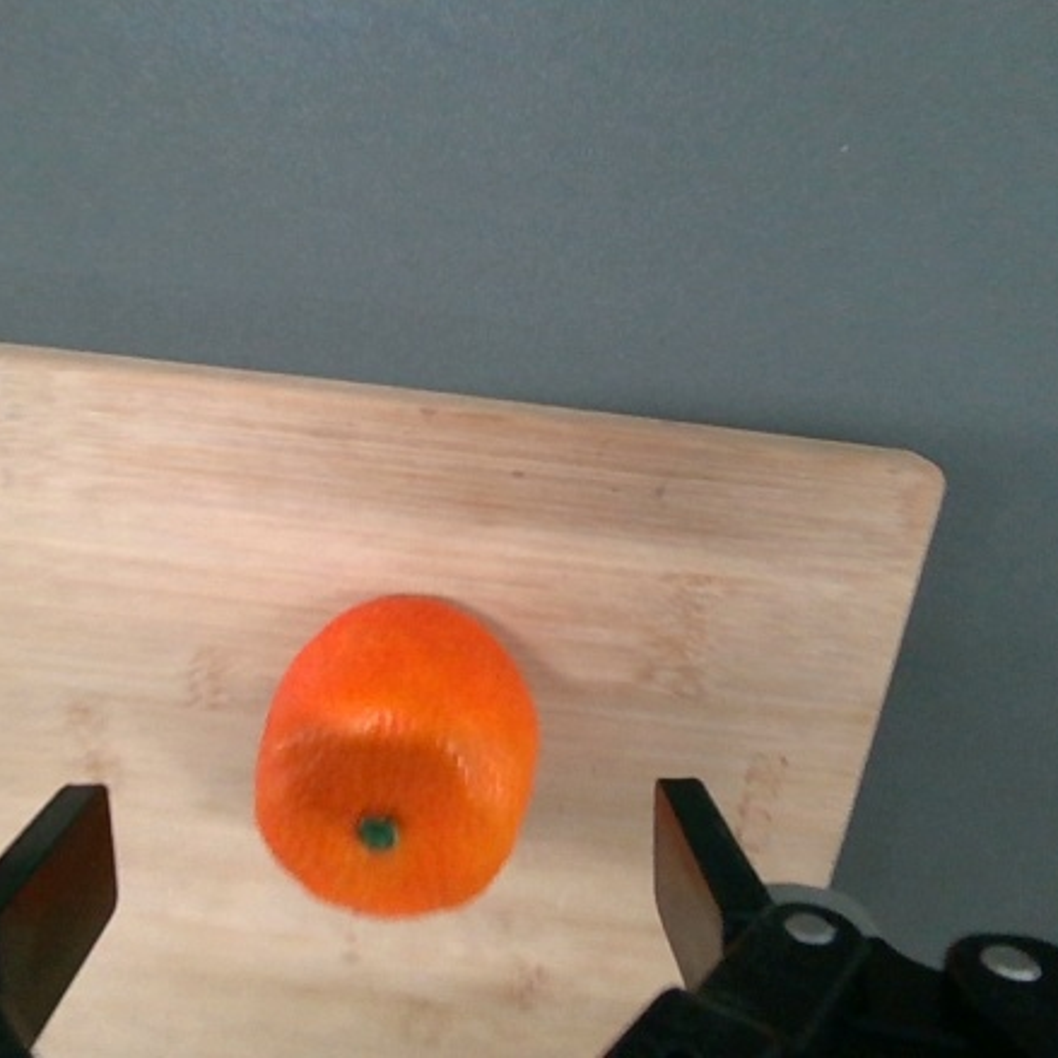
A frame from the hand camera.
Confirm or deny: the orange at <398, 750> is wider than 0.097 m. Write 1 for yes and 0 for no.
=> 0
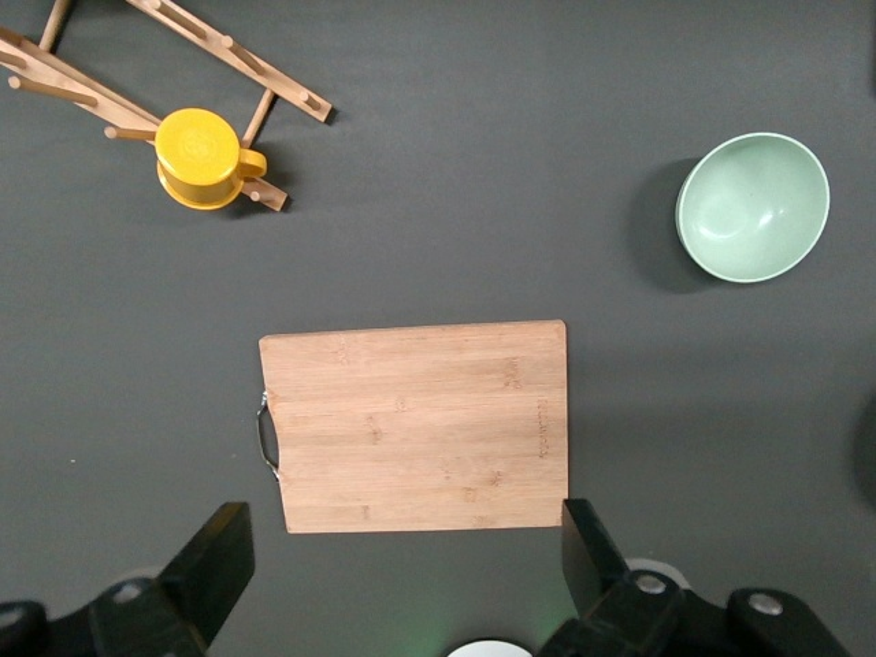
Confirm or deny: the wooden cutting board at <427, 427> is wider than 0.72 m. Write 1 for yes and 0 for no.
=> 0
